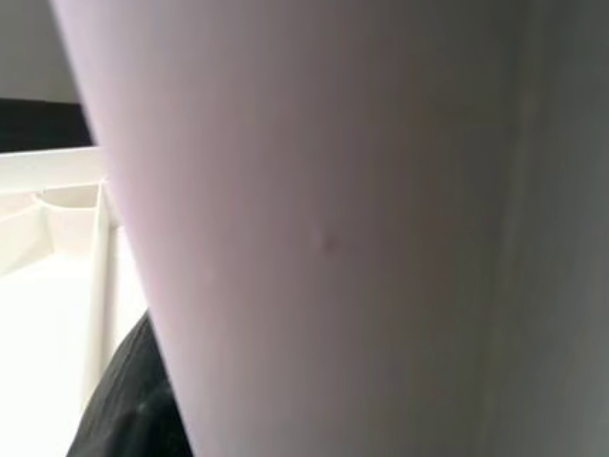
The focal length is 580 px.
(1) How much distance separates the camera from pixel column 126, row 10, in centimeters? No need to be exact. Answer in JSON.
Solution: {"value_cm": 5}
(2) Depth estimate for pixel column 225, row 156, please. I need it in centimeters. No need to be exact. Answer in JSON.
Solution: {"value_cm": 5}
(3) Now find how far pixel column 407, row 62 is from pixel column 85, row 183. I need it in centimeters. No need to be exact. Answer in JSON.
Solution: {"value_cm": 33}
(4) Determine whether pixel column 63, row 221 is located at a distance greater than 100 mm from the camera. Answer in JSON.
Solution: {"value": true}
